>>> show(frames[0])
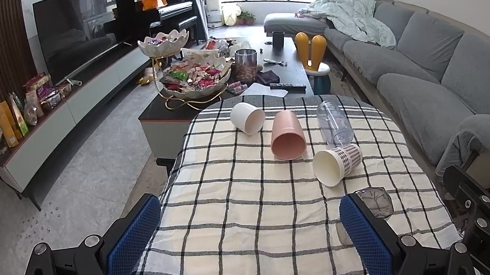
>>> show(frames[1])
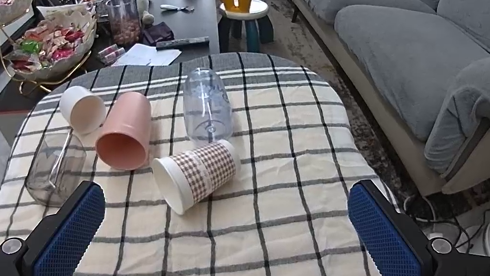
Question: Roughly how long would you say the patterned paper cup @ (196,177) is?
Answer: 10.2 cm.

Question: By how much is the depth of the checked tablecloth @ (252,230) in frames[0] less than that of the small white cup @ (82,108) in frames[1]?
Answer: 9.5 cm.

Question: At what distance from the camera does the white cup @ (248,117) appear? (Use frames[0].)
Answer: 50.0 cm.

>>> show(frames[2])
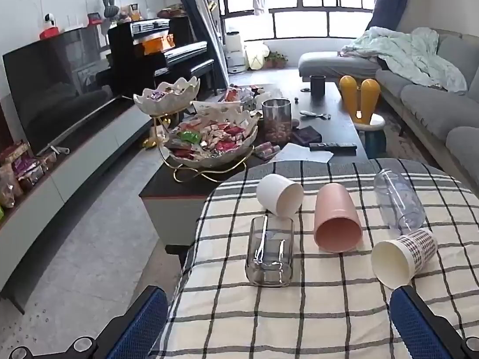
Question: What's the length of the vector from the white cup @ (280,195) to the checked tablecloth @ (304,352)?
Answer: 25.3 cm.

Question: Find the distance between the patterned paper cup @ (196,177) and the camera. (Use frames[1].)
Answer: 32.4 cm.

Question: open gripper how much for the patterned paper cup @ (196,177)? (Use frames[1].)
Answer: 6.0 cm.

